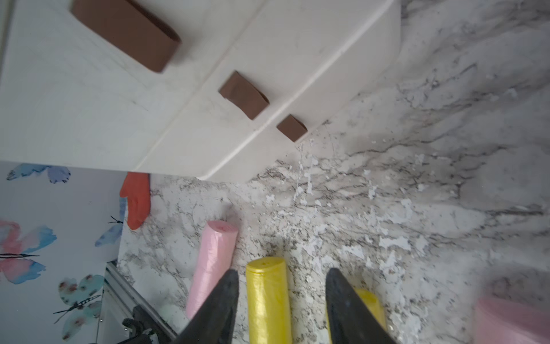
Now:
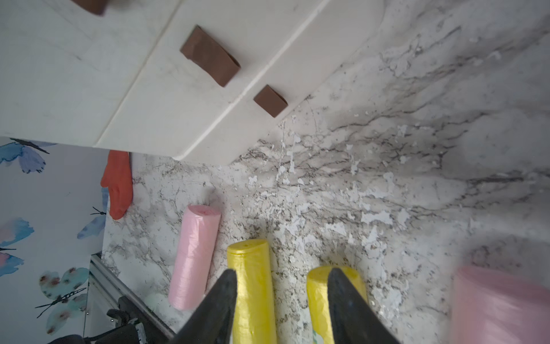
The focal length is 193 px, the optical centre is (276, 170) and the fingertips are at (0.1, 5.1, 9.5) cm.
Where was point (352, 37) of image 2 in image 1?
[370, 70]
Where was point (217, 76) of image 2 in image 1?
[248, 111]
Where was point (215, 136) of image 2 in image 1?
[238, 158]
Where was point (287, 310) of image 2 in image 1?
[303, 330]
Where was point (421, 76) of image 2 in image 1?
[438, 108]
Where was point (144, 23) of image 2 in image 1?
[192, 73]
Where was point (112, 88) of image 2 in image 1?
[156, 124]
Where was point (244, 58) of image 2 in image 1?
[272, 94]
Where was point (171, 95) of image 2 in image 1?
[205, 127]
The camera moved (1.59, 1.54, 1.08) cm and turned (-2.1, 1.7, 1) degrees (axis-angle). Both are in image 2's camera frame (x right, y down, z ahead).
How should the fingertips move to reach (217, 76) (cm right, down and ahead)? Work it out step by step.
Same point in image 1: (248, 111)
Lens distortion: small
Corrected for the turn = (248, 111) rotated by (2.1, -1.7, -1) degrees = (241, 103)
Parallax in y = 103 − 76 = 27 px
Pixels from centre = 103 − 170 = -67 px
Depth = (focal length × move down − pixels from centre × move ahead) / parallax = (193 × 1.54 − (-67) × 1.08) / 27 = (297.22 − (-72.36)) / 27 = 369.58 / 27 = 13.7 cm
Right of the camera ≈ -4.2 cm
Down from the camera ≈ -6.2 cm
From the fingertips = (right, down, depth) − fingertips = (-4.2, -6.2, 13.7) − (0.1, 5.1, 9.5) = (-4.3, -11.3, 4.2) cm
Between the fingers? no
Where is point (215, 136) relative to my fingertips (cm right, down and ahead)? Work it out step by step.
Same point in image 1: (238, 158)
Lens distortion: small
Corrected for the turn = (238, 158) rotated by (2.1, -1.7, -1) degrees = (232, 152)
Parallax in x = 232 − 215 = 17 px
Pixels from centre = 232 − 276 = -44 px
Depth = (focal length × move right − pixels from centre × move ahead) / parallax = (193 × 1.59 − (-44) × 1.08) / 17 = (306.87 − (-47.52)) / 17 = 354.39 / 17 = 20.8 cm
Right of the camera ≈ -6.5 cm
Down from the camera ≈ -3.5 cm
From the fingertips = (right, down, depth) − fingertips = (-6.5, -3.5, 20.8) − (0.1, 5.1, 9.5) = (-6.6, -8.6, 11.3) cm
Between the fingers? no
